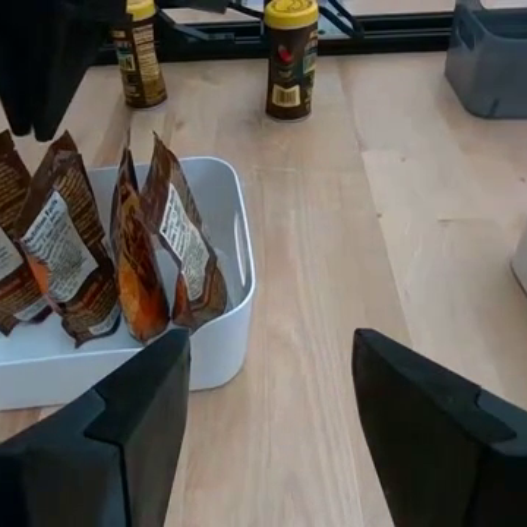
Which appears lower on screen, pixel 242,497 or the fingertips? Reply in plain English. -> In the camera image, pixel 242,497 appears lower than the fingertips.
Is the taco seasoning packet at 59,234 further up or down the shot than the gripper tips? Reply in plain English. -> The taco seasoning packet at 59,234 is further up in the shot.
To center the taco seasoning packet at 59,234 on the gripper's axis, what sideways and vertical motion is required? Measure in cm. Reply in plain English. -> Aligning the claw with the taco seasoning packet at 59,234 in the gripper frame takes 10.4 centimeters to the left and 2.1 centimeters down.
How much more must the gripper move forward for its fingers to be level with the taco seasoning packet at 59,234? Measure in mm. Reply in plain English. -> The axial distance from the jaws to the taco seasoning packet at 59,234 is 156 millimeters.
